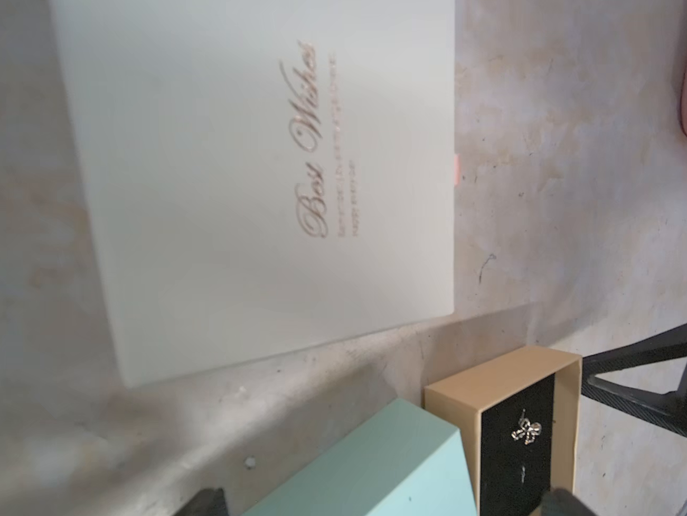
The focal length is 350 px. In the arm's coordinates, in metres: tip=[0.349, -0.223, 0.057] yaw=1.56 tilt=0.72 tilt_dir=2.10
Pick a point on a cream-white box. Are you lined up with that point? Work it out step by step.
Cream-white box: at (239, 156)
Going straight down, the gripper lands at: (303, 435)
Offset right in the picture ≈ -0.029 m
Offset up in the picture ≈ 0.081 m
Picture right, in the arm's axes = (cos(yaw), sin(yaw)) = (cos(1.56), sin(1.56)) = (0.011, 1.000)
Picture up, in the arm's axes = (-sin(yaw), cos(yaw)) = (-1.000, 0.011)
Move = offset right × picture right + offset up × picture up = -0.029 × (0.011, 1.000) + 0.081 × (-1.000, 0.011) = (-0.081, -0.028) m
Target = tip + move = (0.349, -0.223) + (-0.081, -0.028) = (0.268, -0.251) m
Distance to move = √((-0.081)² + (-0.028)²) = 0.086 m
Lined up (within 0.02 m)? 0.086 ≥ 0.02, so no
